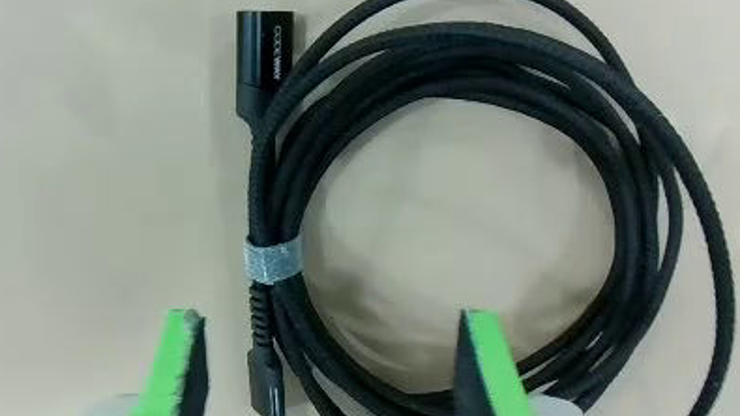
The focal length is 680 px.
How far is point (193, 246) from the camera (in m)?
0.211
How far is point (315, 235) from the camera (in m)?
0.205
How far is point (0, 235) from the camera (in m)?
0.220
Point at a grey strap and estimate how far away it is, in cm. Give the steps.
Position in the image: (272, 265)
Endpoints: (246, 264), (300, 258)
Apparent size = sqrt((300 - 246)^2 + (264 - 258)^2) = 54 px
Real size ≈ 1.5 cm
Depth = focal length * real size / apparent size = 680 * 1.5 / 54 = 18.9 cm
